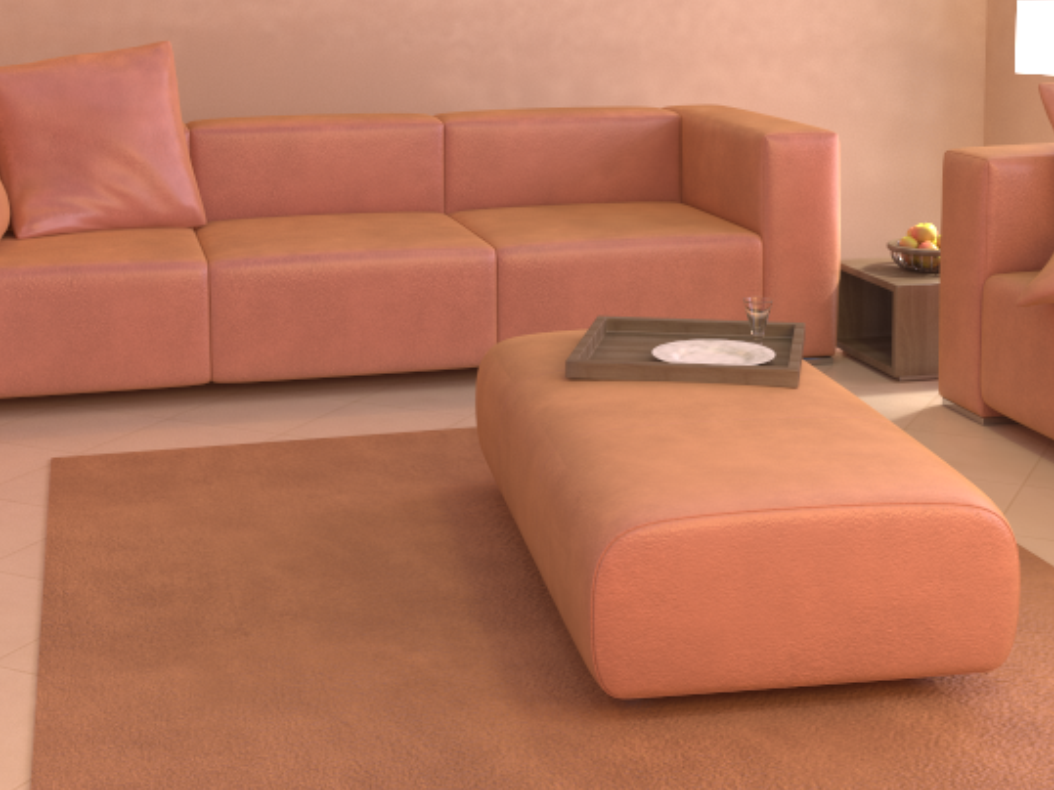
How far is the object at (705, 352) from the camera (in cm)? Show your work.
Edge pixels: (652, 350), (775, 353)
Physical size ≈ 24.1 cm
Apparent size = √((775 − 652)² + (353 − 350)²) = 123 px
Focal length ≈ 1730 px
Distance from the camera = focal length × physical size / apparent size = 1730 × 24.1 / 123 = 339.0 cm
